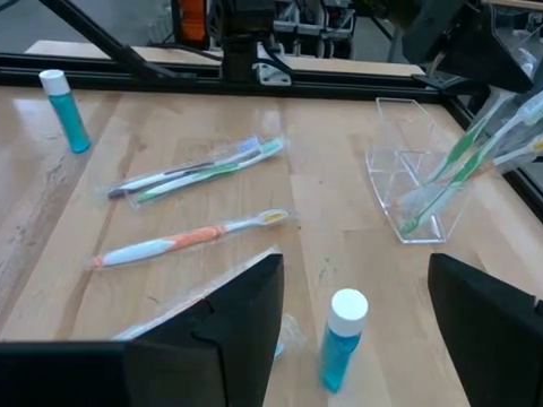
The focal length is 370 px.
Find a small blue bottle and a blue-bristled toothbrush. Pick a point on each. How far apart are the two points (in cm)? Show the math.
Small blue bottle: pixel (53, 79), depth ≈ 38.2 cm
Blue-bristled toothbrush: pixel (275, 145), depth ≈ 47.1 cm
Difference across the image ≈ 23.1 cm
Depth difference = 47.1 − 38.2 = 8.9 cm
Straight-line distance = √(difference across the image² + depth difference²) = √(23.1² + 8.9²) = 24.8 cm
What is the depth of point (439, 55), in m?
0.301
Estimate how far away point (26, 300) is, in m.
0.288
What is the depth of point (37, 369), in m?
0.035
